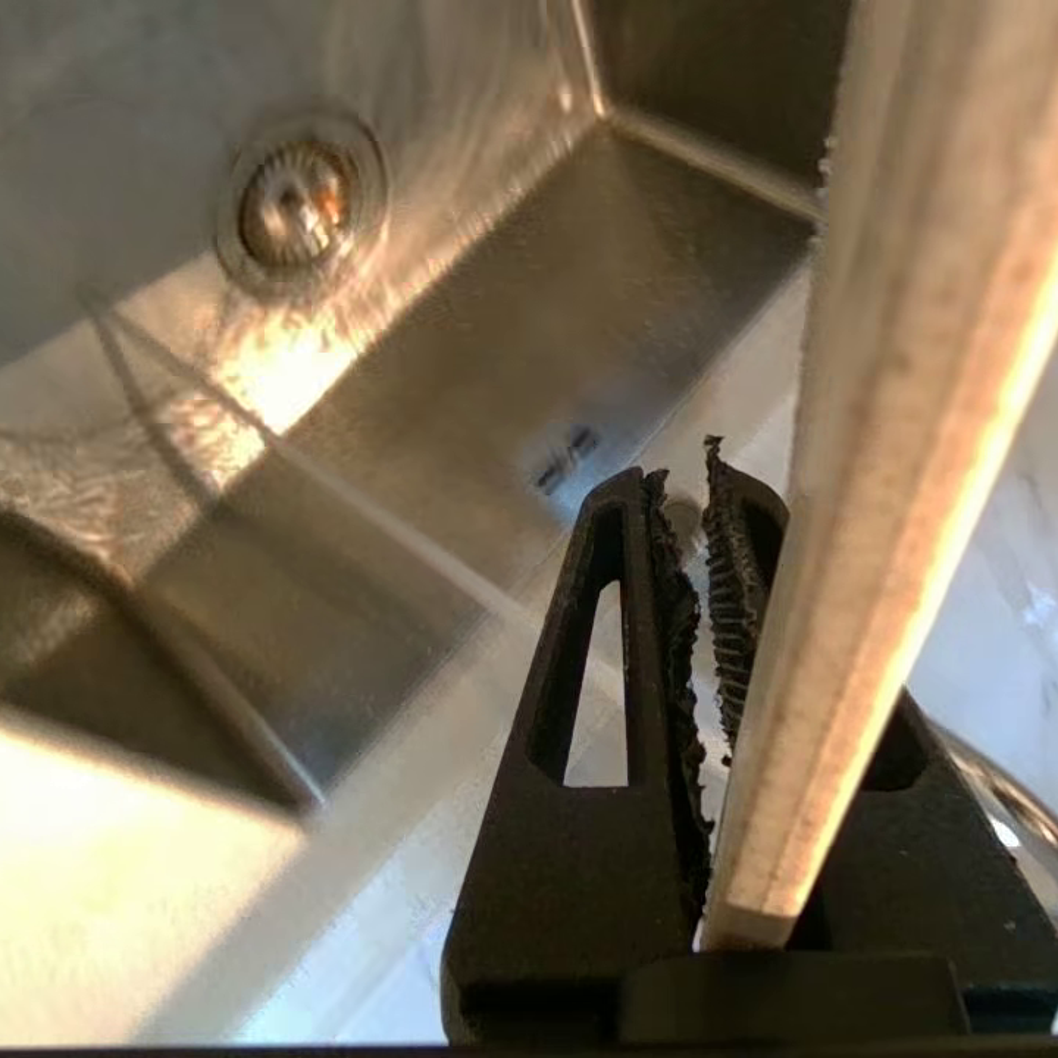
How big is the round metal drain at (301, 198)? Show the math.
Real size ≈ 10.6 cm
Endpoints: (301, 115), (301, 300)
Size in pixels = 300 - 115 = 185 px
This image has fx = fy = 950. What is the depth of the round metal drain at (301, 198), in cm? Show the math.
Distance = focal length · real size / size in pixels = 950 · 10.6 / 185 = 54.4 cm
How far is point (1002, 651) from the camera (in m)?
0.582
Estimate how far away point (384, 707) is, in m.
0.530
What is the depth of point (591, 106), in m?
0.668
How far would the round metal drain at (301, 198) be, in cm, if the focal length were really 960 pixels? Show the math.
Distance = focal length · real size / size in pixels = 960 · 10.6 / 185 = 55.0 cm
